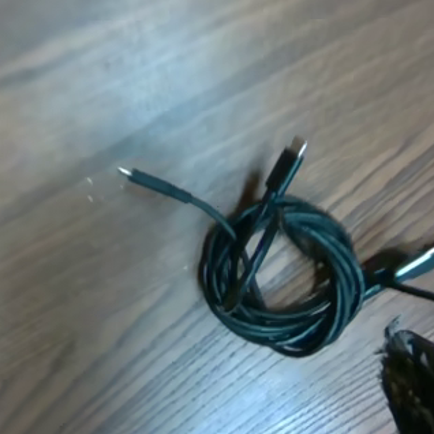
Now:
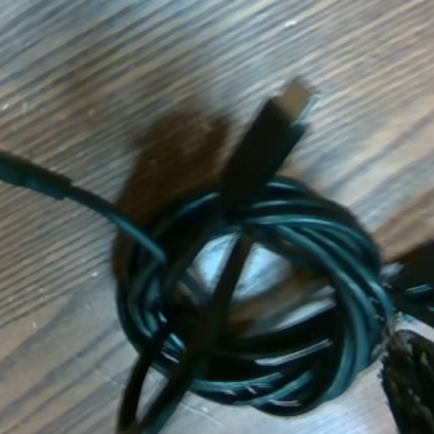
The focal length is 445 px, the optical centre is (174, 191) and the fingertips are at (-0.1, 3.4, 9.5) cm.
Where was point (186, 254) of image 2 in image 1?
[244, 239]
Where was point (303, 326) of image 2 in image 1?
[312, 300]
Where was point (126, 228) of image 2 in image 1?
[217, 218]
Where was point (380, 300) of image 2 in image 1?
[354, 268]
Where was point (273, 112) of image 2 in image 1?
[287, 153]
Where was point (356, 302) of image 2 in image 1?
[341, 267]
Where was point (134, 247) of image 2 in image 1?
[217, 236]
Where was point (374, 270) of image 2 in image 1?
[349, 250]
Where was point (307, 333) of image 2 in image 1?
[314, 302]
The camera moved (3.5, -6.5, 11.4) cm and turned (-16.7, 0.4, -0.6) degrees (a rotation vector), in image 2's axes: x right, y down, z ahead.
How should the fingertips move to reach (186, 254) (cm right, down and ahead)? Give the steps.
In image 1: (244, 239)
Lens distortion: small
With the camera's turn undone = (244, 239) rotated by (16.7, -0.4, 0.6) degrees = (242, 109)
Shift in y = 109 − 254 = -145 px
Pixels from centre = 109 − 191 = -82 px
Depth = (focal length × move down − pixels from centre × move ahead) ÷ shift = (445 × (-6.5) − (-82) × 11.4) ÷ (-145) = (-2892.5 − (-934.8)) ÷ (-145) = -1957.7 ÷ (-145) = 13.5 cm
Right of the camera = (x − centre x) × depth ÷ focal length = (186 − 174) × 13.5 ÷ 445 = 0.4 cm
Down from the camera = (y − centre y) × depth ÷ focal length = (254 − 191) × 13.5 ÷ 445 = 1.9 cm
From the fingertips = (right, down, depth) − fingertips = (0.4, 1.9, 13.5) − (-0.1, 3.4, 9.5) = (0.5, -1.5, 4.0) cm
Between the fingers? no
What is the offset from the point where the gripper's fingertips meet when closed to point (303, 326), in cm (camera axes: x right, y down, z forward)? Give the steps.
In image 1: (312, 300)
Lens distortion: small
With the camera's turn undone = (312, 300) rotated by (16.7, -0.4, 0.6) degrees = (304, 169)
Shift in y = 169 − 326 = -157 px
Pixels from centre = 169 − 191 = -22 px
Depth = (focal length × move down − pixels from centre × move ahead) ÷ shift = (445 × (-6.5) − (-22) × 11.4) ÷ (-157) = (-2892.5 − (-250.8)) ÷ (-157) = -2641.7 ÷ (-157) = 16.8 cm
Right of the camera = (x − centre x) × depth ÷ focal length = (303 − 174) × 16.8 ÷ 445 = 4.9 cm
Down from the camera = (y − centre y) × depth ÷ focal length = (326 − 191) × 16.8 ÷ 445 = 5.1 cm
From the fingertips = (right, down, depth) − fingertips = (4.9, 5.1, 16.8) − (-0.1, 3.4, 9.5) = (5.0, 1.7, 7.3) cm
Between the fingers? no
